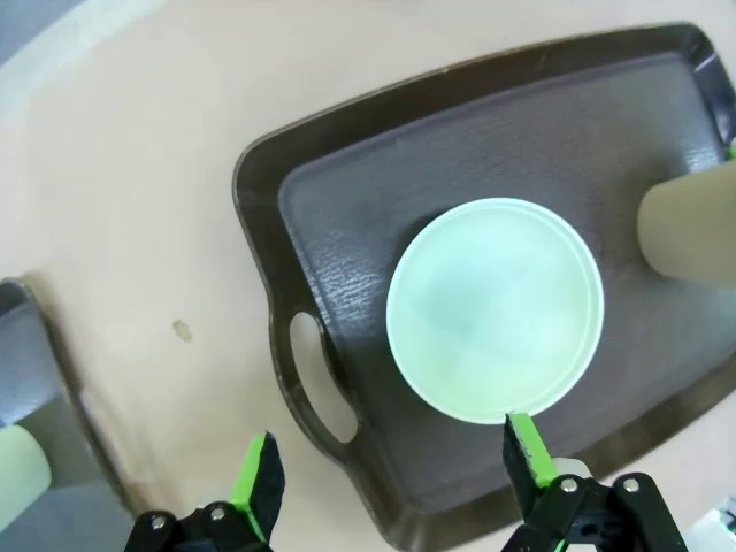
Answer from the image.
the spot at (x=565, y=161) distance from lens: 244 millimetres.
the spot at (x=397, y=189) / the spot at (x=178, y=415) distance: 211 millimetres.
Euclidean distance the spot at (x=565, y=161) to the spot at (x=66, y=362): 387 millimetres.
